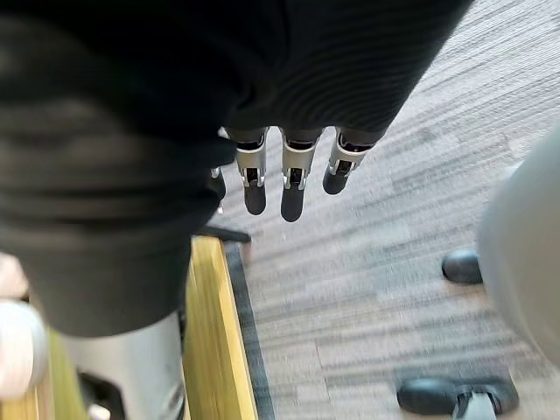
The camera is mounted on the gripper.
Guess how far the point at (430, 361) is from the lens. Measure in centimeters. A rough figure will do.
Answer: 48 cm
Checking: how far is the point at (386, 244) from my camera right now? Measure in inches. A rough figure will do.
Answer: 21 in
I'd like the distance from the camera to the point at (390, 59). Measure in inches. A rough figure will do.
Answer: 2 in
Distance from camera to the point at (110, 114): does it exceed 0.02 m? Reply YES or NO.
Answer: YES
